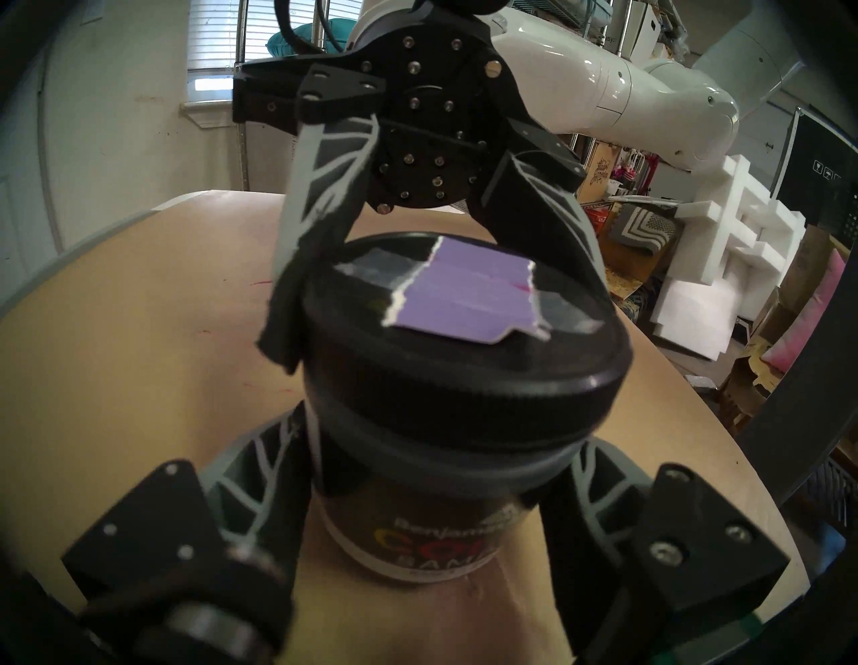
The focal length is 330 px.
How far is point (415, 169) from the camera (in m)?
0.143
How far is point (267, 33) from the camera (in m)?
0.766
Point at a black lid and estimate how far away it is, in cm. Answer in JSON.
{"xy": [519, 393], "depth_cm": 5.3}
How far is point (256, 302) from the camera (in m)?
0.198
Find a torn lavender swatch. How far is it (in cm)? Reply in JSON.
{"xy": [472, 292], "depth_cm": 7.2}
